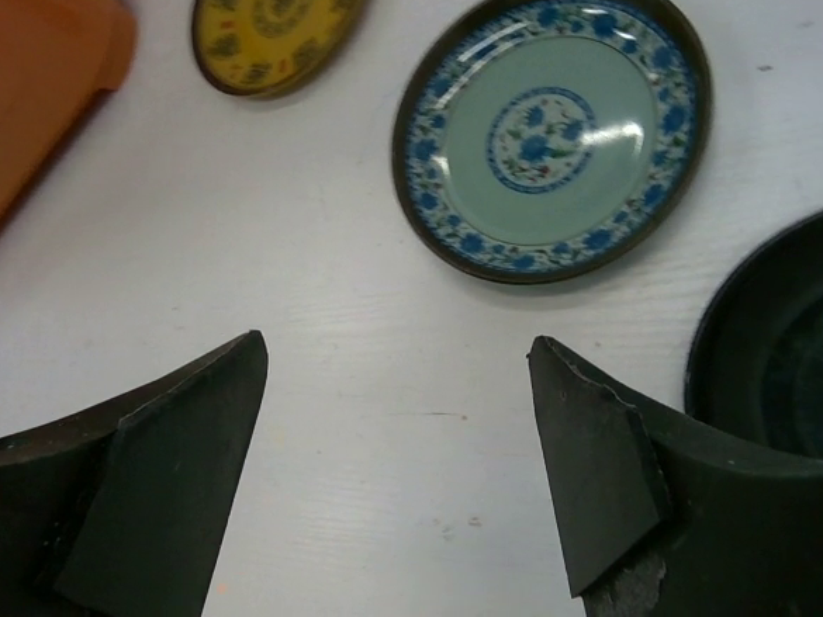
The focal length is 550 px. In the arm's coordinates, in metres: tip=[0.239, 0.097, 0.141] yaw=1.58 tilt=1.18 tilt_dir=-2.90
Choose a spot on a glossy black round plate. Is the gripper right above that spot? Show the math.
Glossy black round plate: pixel (780, 350)
Where the gripper would land: (537, 377)
Offset right in the picture ~ 0.095 m
Offset up in the picture ~ 0.006 m
Picture right, in the arm's axes = (cos(yaw), sin(yaw)) = (cos(1.58), sin(1.58)) = (-0.009, 1.000)
Picture up, in the arm's axes = (-sin(yaw), cos(yaw)) = (-1.000, -0.009)
Move = offset right * picture right + offset up * picture up = 0.095 * (-0.009, 1.000) + 0.006 * (-1.000, -0.009) = (-0.007, 0.095) m
Goal = tip + move = (0.239, 0.097) + (-0.007, 0.095) = (0.232, 0.192) m
Distance to move = sqrt((-0.007)**2 + 0.095**2) = 0.095 m
Lined up (within 0.02 m)? 0.095 >= 0.02, so no
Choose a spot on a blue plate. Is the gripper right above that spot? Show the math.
Blue plate: pixel (552, 125)
Where the gripper would land: (537, 377)
Offset right in the picture ~ 0.016 m
Offset up in the picture ~ 0.118 m
Picture right, in the arm's axes = (cos(yaw), sin(yaw)) = (cos(1.58), sin(1.58)) = (-0.009, 1.000)
Picture up, in the arm's axes = (-sin(yaw), cos(yaw)) = (-1.000, -0.009)
Move = offset right * picture right + offset up * picture up = 0.016 * (-0.009, 1.000) + 0.118 * (-1.000, -0.009) = (-0.118, 0.015) m
Goal = tip + move = (0.239, 0.097) + (-0.118, 0.015) = (0.121, 0.112) m
Distance to move = sqrt((-0.118)**2 + 0.015**2) = 0.119 m
Lined up (within 0.02 m)? 0.119 >= 0.02, so no
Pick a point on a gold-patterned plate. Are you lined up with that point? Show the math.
Gold-patterned plate: pixel (276, 4)
Where the gripper would land: (537, 377)
Offset right in the picture ~ -0.162 m
Offset up in the picture ~ 0.250 m
Picture right, in the arm's axes = (cos(yaw), sin(yaw)) = (cos(1.58), sin(1.58)) = (-0.009, 1.000)
Picture up, in the arm's axes = (-sin(yaw), cos(yaw)) = (-1.000, -0.009)
Move = offset right * picture right + offset up * picture up = -0.162 * (-0.009, 1.000) + 0.250 * (-1.000, -0.009) = (-0.249, -0.164) m
Goal = tip + move = (0.239, 0.097) + (-0.249, -0.164) = (-0.010, -0.067) m
Distance to move = sqrt((-0.249)**2 + (-0.164)**2) = 0.298 m
Lined up (within 0.02 m)? 0.298 >= 0.02, so no
